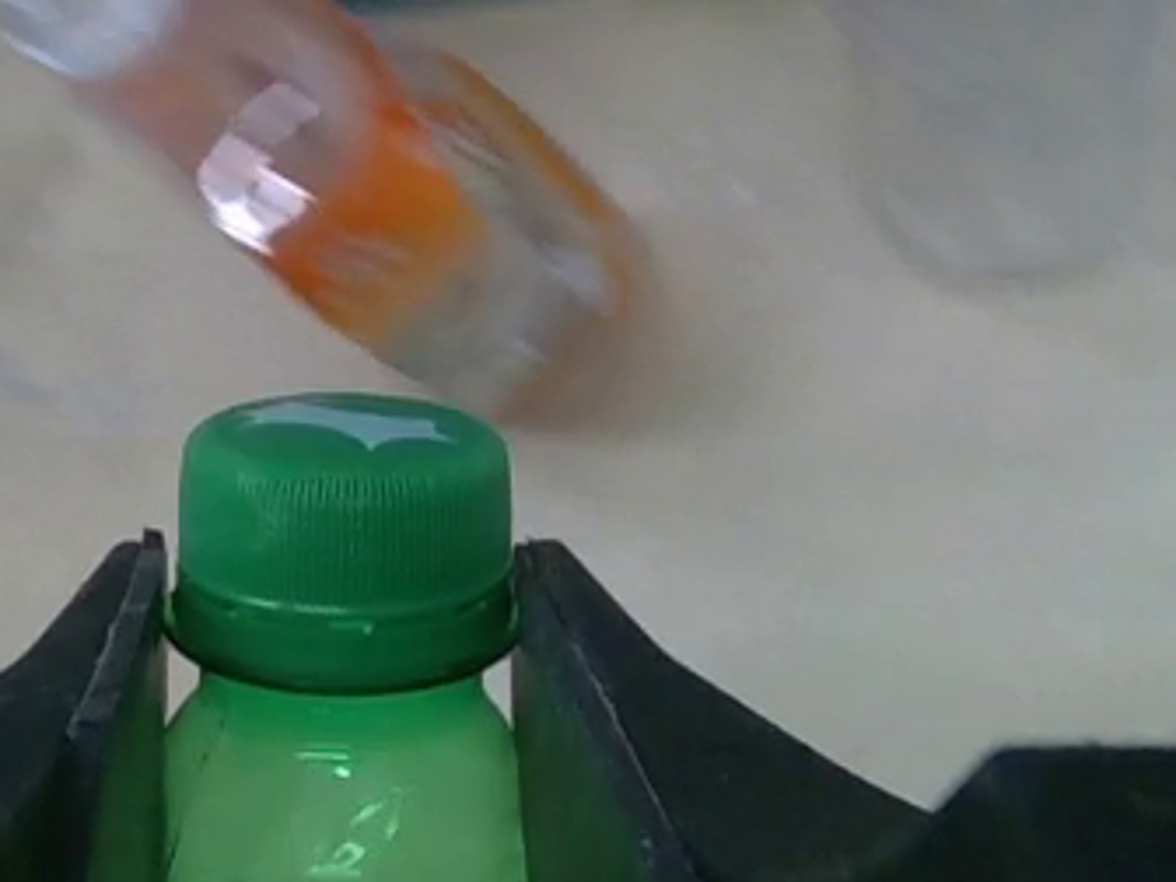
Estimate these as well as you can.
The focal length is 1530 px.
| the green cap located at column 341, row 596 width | 2.9 centimetres |
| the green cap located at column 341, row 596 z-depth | 12.5 centimetres |
